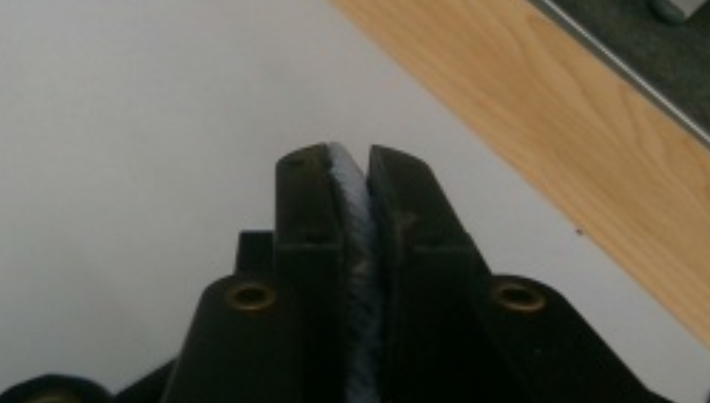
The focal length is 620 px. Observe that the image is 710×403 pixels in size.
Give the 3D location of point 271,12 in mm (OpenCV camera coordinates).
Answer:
(-37, -83, 265)

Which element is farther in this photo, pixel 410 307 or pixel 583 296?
pixel 583 296

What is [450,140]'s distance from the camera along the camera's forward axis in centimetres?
25.8

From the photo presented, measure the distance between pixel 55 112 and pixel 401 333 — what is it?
19.5 centimetres

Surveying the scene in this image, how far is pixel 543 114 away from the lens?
299 mm

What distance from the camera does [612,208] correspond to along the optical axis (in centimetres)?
28.6

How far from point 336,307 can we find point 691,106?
1.297 meters

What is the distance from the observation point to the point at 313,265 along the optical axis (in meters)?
0.078

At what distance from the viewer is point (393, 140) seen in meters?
0.253

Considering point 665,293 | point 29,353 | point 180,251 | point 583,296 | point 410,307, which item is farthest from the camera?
point 665,293

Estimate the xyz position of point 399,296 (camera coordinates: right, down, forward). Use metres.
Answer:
(0.005, 0.012, 0.081)

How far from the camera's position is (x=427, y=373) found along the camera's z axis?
0.275 ft

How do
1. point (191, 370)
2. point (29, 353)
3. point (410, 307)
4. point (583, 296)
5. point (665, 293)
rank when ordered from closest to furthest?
point (191, 370) < point (410, 307) < point (29, 353) < point (583, 296) < point (665, 293)

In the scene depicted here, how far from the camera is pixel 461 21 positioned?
0.312 metres

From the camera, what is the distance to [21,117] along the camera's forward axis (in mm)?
222

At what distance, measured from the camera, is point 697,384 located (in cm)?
24.1

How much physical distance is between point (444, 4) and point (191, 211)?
0.568 ft

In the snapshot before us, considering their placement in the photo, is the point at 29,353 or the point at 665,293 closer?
the point at 29,353

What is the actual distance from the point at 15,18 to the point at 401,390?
0.233 m

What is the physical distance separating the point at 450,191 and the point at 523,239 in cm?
3.3

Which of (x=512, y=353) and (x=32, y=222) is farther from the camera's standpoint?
(x=32, y=222)

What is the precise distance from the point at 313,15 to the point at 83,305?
0.154 m

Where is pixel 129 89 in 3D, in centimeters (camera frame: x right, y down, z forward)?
(-9.0, -4.5, 23.6)
